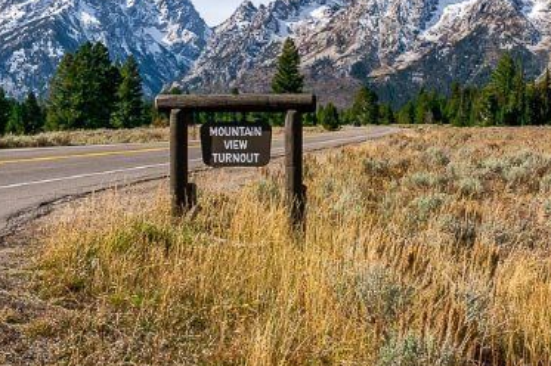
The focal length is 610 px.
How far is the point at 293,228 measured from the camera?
798 centimetres

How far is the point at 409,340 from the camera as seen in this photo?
3.85 metres

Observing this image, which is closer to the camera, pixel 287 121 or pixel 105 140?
pixel 287 121

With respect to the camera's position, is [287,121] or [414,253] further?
[287,121]

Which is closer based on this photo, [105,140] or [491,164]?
[491,164]

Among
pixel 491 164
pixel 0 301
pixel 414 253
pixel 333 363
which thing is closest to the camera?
pixel 333 363

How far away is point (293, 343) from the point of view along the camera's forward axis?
15.5 feet

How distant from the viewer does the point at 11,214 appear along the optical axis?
9575mm

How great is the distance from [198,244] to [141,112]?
71432 mm

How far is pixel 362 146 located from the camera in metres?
25.3

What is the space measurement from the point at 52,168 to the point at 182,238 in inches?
406

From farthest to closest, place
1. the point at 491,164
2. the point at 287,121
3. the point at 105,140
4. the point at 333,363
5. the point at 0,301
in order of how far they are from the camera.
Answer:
the point at 105,140 > the point at 491,164 > the point at 287,121 > the point at 0,301 > the point at 333,363

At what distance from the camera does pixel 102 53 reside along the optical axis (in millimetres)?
73038

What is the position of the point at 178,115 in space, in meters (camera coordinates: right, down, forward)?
(-1.34, -0.95, 8.82)

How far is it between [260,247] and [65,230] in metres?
2.10

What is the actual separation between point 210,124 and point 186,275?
296cm

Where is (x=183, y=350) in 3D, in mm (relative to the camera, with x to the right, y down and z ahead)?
(-655, 1237, 4754)

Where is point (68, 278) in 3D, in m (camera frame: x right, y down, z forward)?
(-1.88, 0.87, 6.05)

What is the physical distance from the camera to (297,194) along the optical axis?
27.3 feet

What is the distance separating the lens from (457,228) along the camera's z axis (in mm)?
8353

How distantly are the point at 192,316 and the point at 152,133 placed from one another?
32243 millimetres

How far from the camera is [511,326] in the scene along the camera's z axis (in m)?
4.86

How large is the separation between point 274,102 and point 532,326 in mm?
4508
